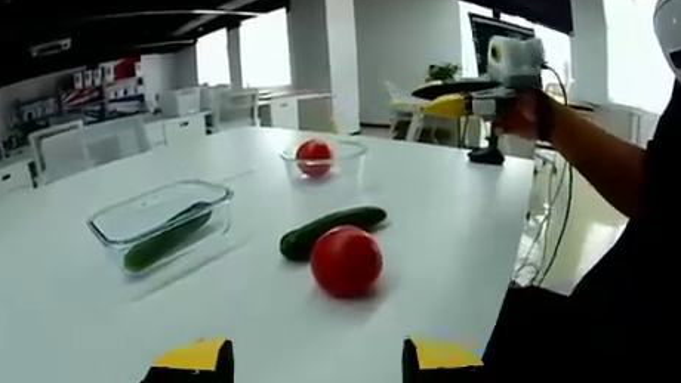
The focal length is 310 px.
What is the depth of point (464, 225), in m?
0.407
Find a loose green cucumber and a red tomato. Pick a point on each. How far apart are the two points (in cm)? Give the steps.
Loose green cucumber: pixel (302, 241), depth ~ 35.9 cm
Red tomato: pixel (347, 261), depth ~ 28.0 cm
Difference across the image ~ 4.4 cm
Depth difference = 35.9 - 28.0 = 7.9 cm
Total distance = sqrt(difference across the image**2 + depth difference**2) = sqrt(4.4**2 + 7.9**2) = 9.0 cm
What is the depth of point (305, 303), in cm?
28.6
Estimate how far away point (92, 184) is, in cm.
73.1
